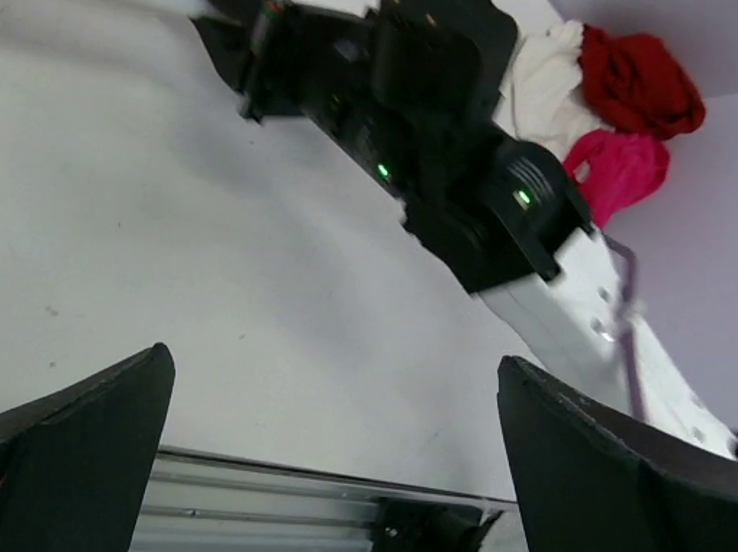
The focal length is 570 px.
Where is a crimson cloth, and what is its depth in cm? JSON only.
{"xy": [640, 90], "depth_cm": 80.8}
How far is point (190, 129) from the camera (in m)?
0.48
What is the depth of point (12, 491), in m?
0.08
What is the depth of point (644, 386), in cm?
31.5
